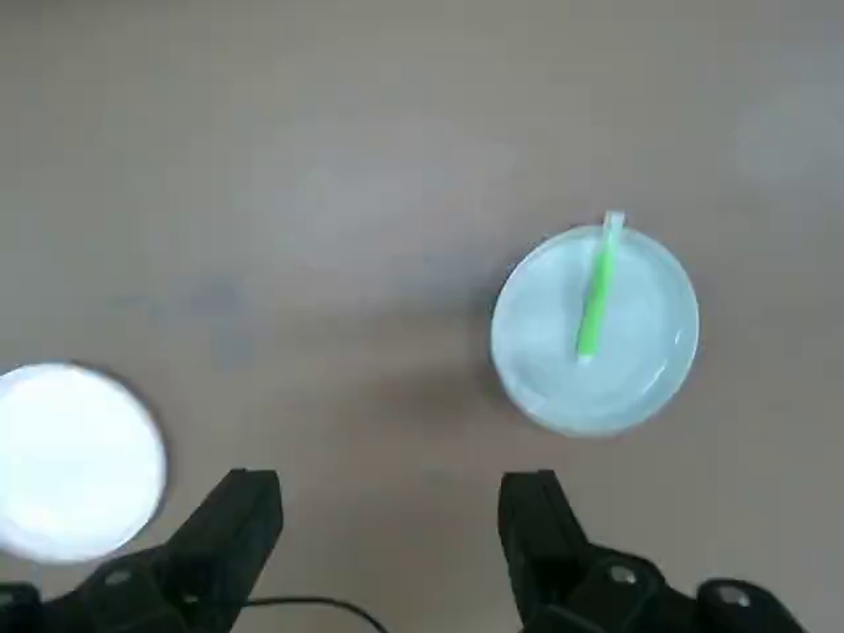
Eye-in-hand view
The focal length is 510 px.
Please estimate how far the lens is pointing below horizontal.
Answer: Approx. 84°.
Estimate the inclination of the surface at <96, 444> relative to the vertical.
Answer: Approx. 89°.
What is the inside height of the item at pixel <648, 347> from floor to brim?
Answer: Approx. 11 millimeters.
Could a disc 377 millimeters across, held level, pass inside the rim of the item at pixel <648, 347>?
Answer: Nope.
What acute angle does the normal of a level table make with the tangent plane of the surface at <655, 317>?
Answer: Approx. 84°.
